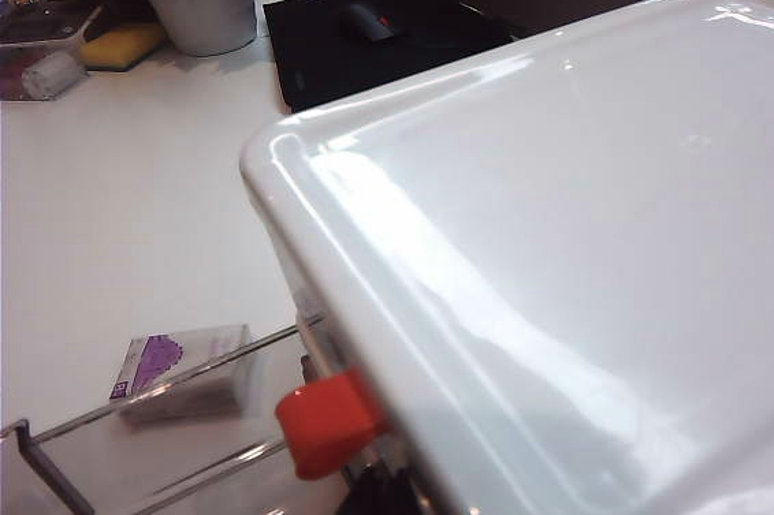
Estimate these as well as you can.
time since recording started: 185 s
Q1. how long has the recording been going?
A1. it's been going for 185 seconds.

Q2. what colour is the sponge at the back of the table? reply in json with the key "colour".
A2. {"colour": "yellow"}

Q3. What lateral correction lines the TCP up with the pack at 185,368 in inches? Tell me briefly.
A3. Probably 6.1 inches left.

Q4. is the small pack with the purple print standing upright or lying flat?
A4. lying flat

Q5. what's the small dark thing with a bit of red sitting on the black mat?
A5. it's a computer mouse.

